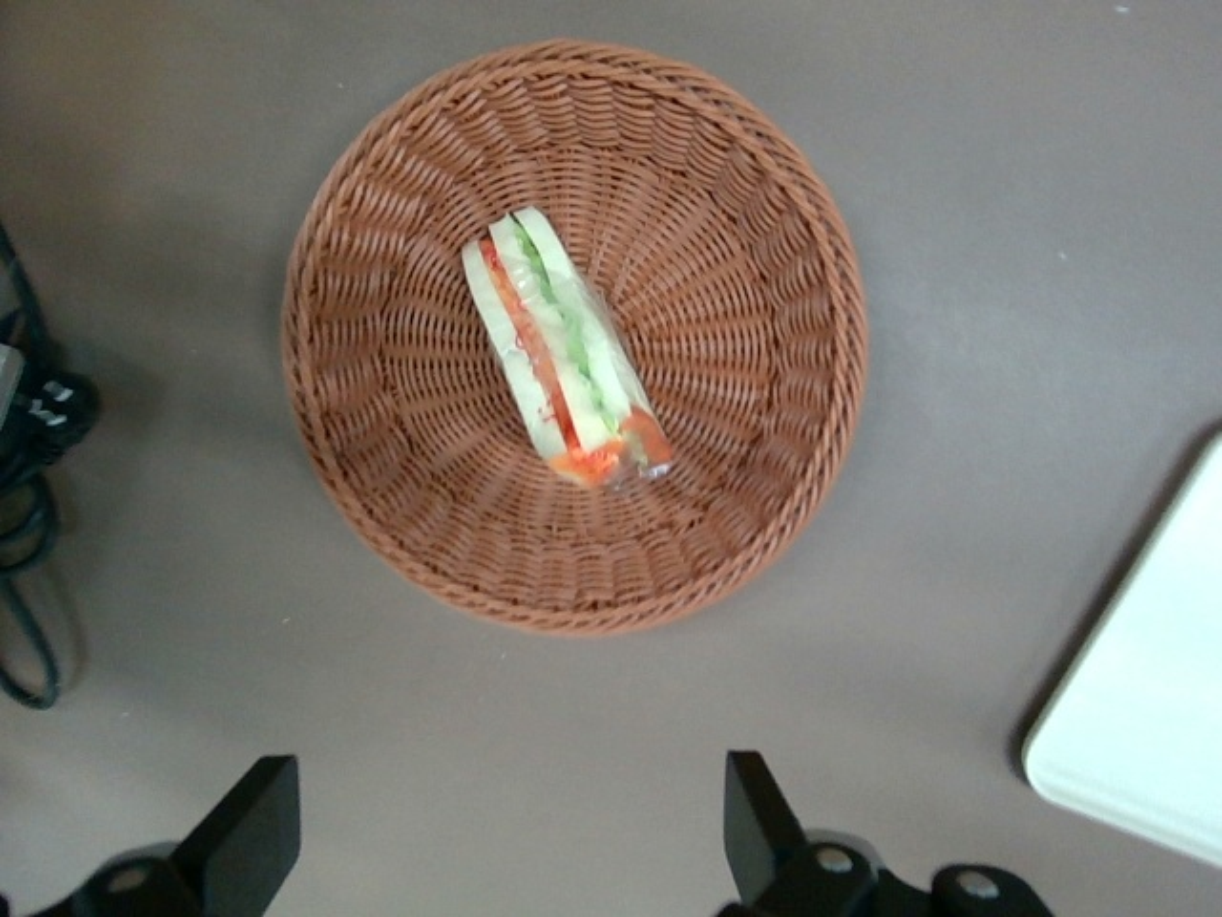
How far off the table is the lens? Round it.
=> 0.42 meters.
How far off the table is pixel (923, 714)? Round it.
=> 0.00 meters.
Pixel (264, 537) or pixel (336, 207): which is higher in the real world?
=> Pixel (336, 207).
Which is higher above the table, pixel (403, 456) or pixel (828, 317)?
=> Pixel (828, 317).
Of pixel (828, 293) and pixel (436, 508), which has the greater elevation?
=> Pixel (828, 293).
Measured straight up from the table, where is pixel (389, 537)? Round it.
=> 0.05 meters.
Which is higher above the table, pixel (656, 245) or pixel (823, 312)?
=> Pixel (823, 312).
